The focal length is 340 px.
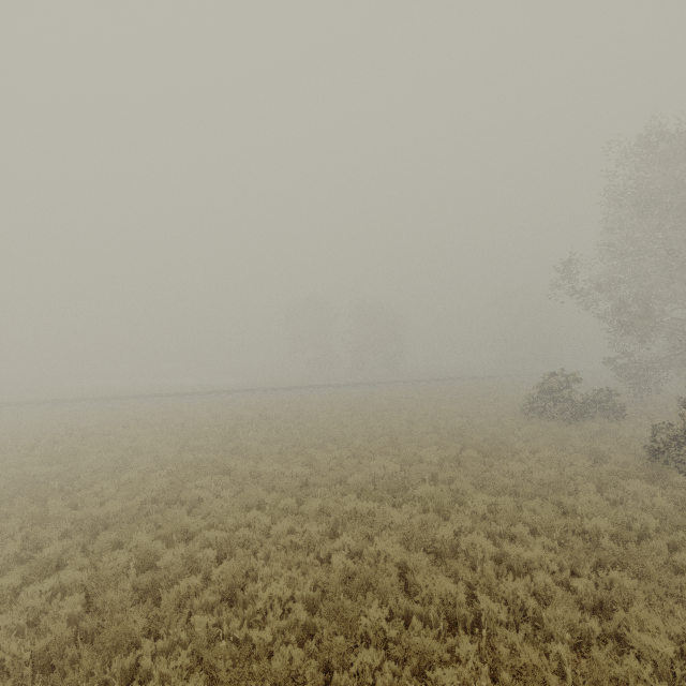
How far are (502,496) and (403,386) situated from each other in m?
29.2

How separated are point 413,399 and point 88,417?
926 inches

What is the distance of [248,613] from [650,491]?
11.4m

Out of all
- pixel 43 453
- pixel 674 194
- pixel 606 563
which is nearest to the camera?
pixel 606 563

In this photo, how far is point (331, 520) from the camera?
8.94 meters

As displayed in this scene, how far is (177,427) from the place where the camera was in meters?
18.8

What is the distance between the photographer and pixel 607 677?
14.4 feet

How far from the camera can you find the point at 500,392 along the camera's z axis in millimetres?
31422

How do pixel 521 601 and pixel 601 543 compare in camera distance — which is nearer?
pixel 521 601

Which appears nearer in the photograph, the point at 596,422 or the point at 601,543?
the point at 601,543

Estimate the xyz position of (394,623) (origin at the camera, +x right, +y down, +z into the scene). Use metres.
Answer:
(0.85, 4.60, 5.63)

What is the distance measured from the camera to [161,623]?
5.52 metres

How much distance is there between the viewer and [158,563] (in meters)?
6.82

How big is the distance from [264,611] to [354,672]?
1765mm

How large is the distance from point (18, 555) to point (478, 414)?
22.0 metres

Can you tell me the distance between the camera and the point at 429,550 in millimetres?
7480

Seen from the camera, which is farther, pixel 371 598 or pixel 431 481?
pixel 431 481

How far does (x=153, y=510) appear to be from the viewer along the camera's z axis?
961 centimetres

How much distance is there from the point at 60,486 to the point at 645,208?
29.7 meters

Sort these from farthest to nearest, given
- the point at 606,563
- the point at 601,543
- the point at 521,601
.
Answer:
the point at 601,543, the point at 606,563, the point at 521,601

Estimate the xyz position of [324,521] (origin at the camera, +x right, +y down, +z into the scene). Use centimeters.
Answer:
(-49, 465, 894)
